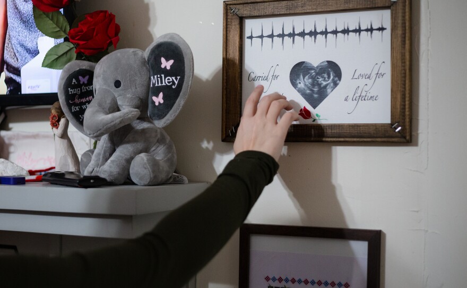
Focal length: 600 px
the gray elephant plush toy distance from lens:
90.2 centimetres
the angel figurine distance from lens:
107.1 centimetres
point (208, 162) distance from lens:
107.1 centimetres
point (292, 35) distance from lens:
102.4 centimetres
point (289, 173) distance from lens:
102.9 centimetres
